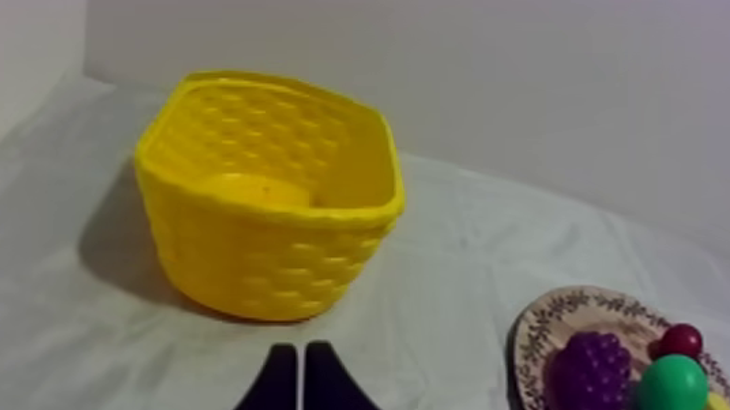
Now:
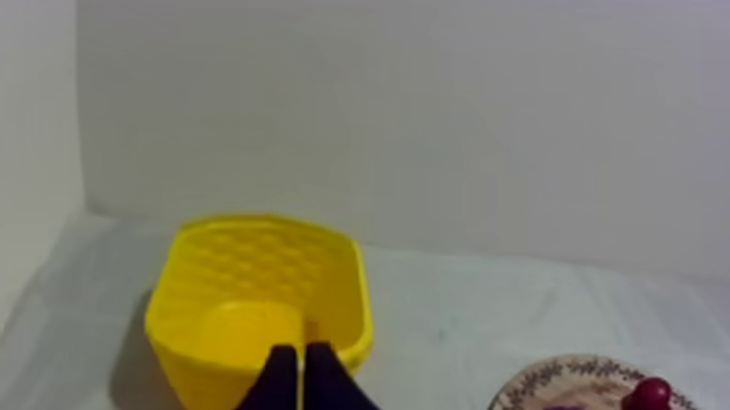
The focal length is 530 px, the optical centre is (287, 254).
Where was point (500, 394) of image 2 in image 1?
[526, 311]
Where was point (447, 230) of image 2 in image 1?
[471, 143]
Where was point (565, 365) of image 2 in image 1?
[593, 297]
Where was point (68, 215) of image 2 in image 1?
[63, 75]
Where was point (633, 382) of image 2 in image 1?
[660, 328]
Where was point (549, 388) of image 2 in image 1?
[576, 316]
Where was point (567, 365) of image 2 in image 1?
[594, 297]
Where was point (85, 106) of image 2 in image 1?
out of view
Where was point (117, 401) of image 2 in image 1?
[86, 259]
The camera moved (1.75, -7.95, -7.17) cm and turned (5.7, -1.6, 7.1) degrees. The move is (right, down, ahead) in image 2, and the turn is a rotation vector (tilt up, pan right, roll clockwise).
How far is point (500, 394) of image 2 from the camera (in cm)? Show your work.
Match in image 1: (526, 311)
Lens distortion: too large to triangulate
Estimated depth ≈ 51.9 cm
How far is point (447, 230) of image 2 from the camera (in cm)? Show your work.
Match in image 1: (471, 143)
Lens distortion: too large to triangulate
Estimated depth ≈ 75.3 cm
